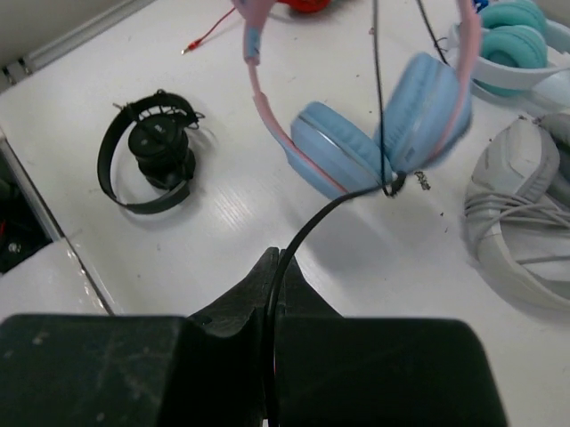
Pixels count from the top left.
Operator: Subtracting the camera distance of the pink headband from that of the ear cup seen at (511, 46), is the result positive or negative?
Robot: Positive
Operator: If the items were listed from top to bottom as they appear in the image, would the headphones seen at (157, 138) come before the ear cup?
Robot: No
Operator: In which direction, rightward or leftward from the camera, would a sideways sweep of the ear cup bring it into contact with the headphones?
Robot: Leftward
Operator: If the image were displayed upside down on a monitor, which of the headphones or the pink headband would a viewer see further up the screen?
Robot: The headphones
Operator: Starting from the centre of the picture, which direction leads toward the pink headband, left or right?
Robot: Right
Operator: Would the pink headband lead if the headphones and the pink headband got reeled in toward the camera together?
Robot: Yes
